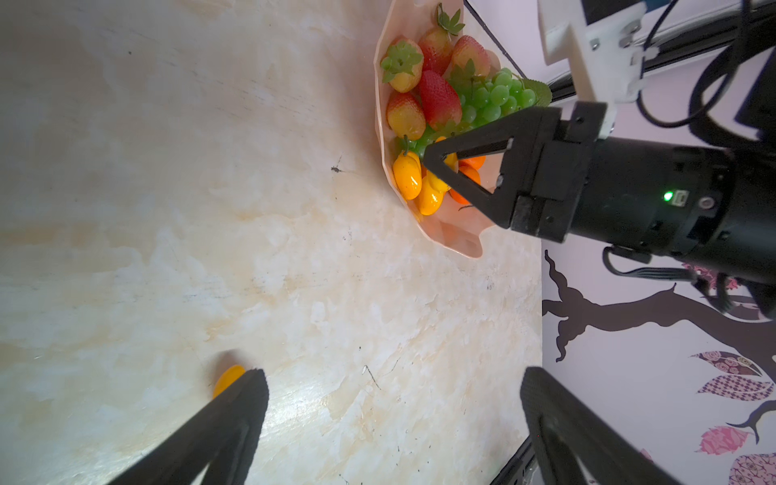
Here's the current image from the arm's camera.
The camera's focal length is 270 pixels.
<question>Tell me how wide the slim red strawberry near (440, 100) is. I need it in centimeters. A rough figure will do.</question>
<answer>Around 3 cm</answer>
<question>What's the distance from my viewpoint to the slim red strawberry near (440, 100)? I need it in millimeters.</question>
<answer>Around 258 mm</answer>
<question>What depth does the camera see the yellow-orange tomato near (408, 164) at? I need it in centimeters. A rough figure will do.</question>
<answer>Around 25 cm</answer>
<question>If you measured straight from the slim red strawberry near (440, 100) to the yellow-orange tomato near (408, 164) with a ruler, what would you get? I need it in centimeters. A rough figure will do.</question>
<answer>Around 7 cm</answer>
